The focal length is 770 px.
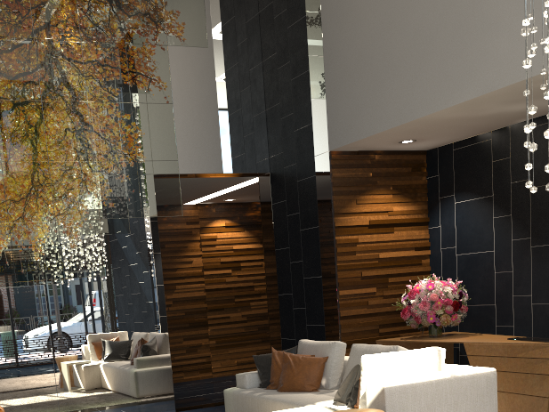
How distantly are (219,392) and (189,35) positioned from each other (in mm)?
4611

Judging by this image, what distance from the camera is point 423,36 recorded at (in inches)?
293

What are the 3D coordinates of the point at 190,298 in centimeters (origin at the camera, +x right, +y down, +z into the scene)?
(-134, 144, 1238)

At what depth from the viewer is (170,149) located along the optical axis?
8.40 meters

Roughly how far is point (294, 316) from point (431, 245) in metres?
1.80

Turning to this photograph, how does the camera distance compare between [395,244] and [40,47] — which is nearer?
[40,47]

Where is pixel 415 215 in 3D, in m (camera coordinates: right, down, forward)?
(1.63, 0.13, 9.25)

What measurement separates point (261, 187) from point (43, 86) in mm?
3240

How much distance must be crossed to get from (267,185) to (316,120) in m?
1.33

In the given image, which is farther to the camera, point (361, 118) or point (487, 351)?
point (361, 118)

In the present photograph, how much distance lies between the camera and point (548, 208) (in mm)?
7774

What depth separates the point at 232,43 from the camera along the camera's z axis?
9941mm

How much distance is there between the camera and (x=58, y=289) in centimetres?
853

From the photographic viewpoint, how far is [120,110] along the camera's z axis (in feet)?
26.9

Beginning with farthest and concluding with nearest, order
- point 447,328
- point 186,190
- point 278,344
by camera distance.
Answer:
point 186,190
point 278,344
point 447,328

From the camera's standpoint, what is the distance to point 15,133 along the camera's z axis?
766cm

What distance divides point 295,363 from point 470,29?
10.2 ft

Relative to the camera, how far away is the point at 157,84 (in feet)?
27.6

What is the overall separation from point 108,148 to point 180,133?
154 cm

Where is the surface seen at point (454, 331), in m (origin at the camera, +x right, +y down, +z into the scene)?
(2.06, 1.41, 8.86)

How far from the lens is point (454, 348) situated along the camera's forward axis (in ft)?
29.0

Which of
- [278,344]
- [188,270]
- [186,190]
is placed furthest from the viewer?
[188,270]
